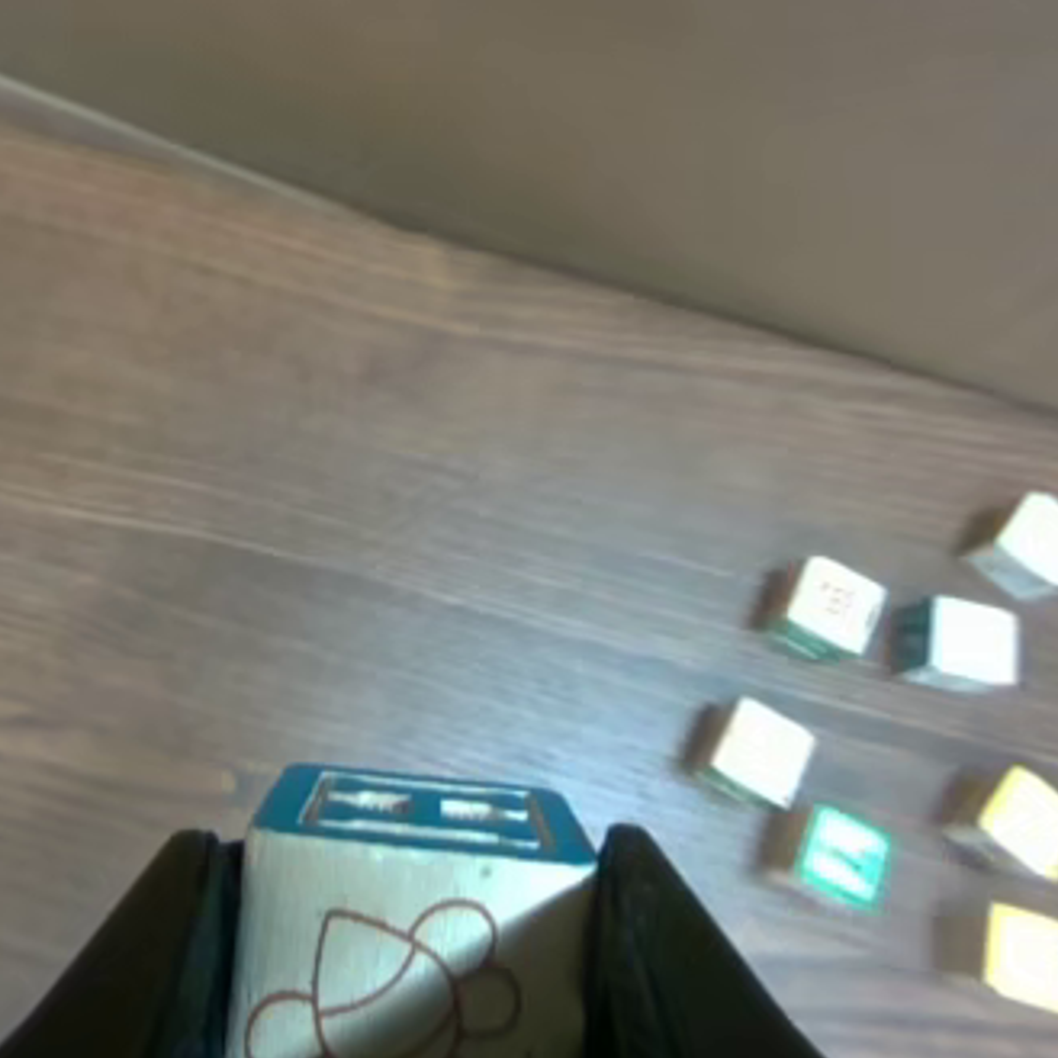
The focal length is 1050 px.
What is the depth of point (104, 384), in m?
0.451
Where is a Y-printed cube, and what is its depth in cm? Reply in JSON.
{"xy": [1043, 545], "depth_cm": 42.6}
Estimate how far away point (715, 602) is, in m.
0.441
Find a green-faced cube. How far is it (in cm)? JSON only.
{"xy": [831, 599], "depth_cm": 41.3}
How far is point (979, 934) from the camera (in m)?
0.393
